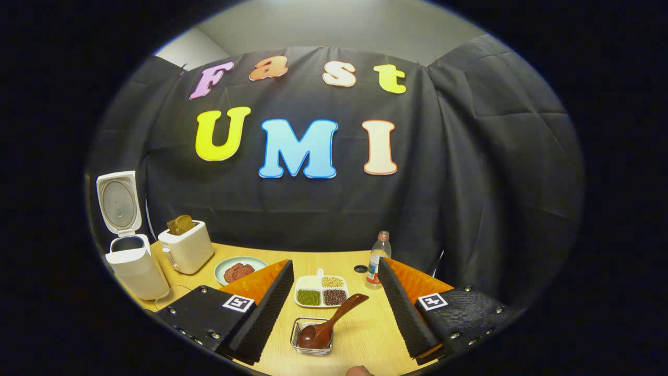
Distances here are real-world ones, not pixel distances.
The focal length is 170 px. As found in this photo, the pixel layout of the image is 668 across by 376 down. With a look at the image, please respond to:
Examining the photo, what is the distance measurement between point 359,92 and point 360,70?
20.1 centimetres

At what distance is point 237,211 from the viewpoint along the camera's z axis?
2.241ft

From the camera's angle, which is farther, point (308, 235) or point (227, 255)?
point (308, 235)

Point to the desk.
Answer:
[365,334]

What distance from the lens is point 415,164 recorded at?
739 mm

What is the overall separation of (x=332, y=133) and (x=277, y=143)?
24.8cm

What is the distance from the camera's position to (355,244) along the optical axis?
2.497ft

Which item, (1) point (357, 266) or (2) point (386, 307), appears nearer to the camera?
(2) point (386, 307)

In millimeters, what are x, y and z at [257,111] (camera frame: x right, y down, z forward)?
(-373, -426, 652)

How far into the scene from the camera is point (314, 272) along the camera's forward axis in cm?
51.3

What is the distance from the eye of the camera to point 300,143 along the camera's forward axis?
0.697m

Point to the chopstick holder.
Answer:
(312, 350)

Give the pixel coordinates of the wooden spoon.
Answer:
(329, 324)

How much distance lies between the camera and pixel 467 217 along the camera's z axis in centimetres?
50.7

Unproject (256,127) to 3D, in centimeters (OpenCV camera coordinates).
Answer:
(-36.6, -33.1, 66.1)

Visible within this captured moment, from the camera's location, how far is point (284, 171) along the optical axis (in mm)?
699

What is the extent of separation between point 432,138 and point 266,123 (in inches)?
31.24

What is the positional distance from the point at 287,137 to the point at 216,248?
65.9cm

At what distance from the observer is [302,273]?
499mm

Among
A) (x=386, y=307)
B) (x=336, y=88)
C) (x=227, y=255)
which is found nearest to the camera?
(x=386, y=307)
